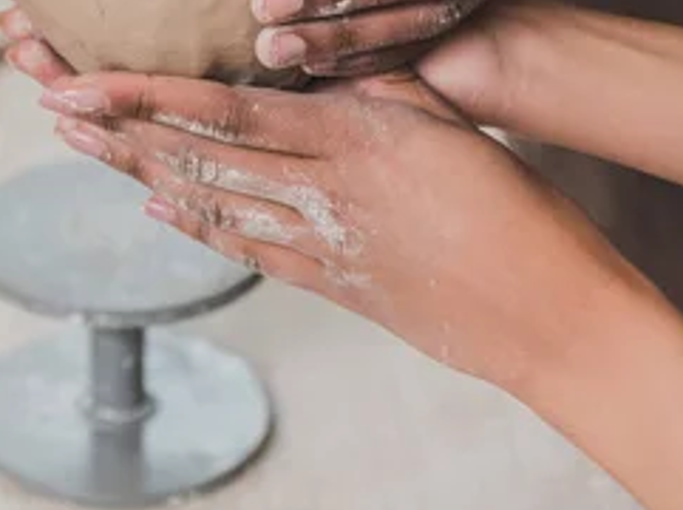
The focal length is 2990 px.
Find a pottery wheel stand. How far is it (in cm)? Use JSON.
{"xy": [114, 361], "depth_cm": 151.0}
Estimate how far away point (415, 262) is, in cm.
130.7
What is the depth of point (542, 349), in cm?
128.3
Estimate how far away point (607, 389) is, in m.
1.26
